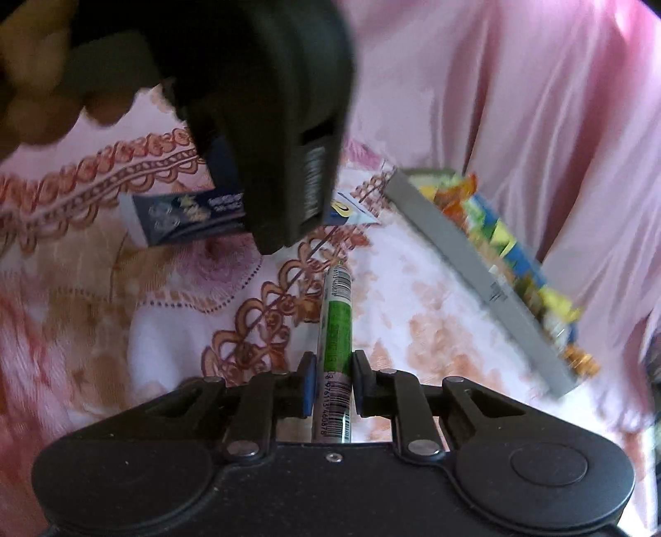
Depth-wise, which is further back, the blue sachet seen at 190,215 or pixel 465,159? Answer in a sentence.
Of the blue sachet seen at 190,215 and pixel 465,159, the one sitting further away is pixel 465,159.
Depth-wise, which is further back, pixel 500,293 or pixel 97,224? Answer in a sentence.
Of pixel 500,293 and pixel 97,224, the one sitting further away is pixel 500,293.
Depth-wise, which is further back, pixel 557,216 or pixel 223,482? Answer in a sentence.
Of pixel 557,216 and pixel 223,482, the one sitting further away is pixel 557,216.
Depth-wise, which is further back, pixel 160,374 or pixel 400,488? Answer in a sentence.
Of pixel 160,374 and pixel 400,488, the one sitting further away is pixel 160,374.
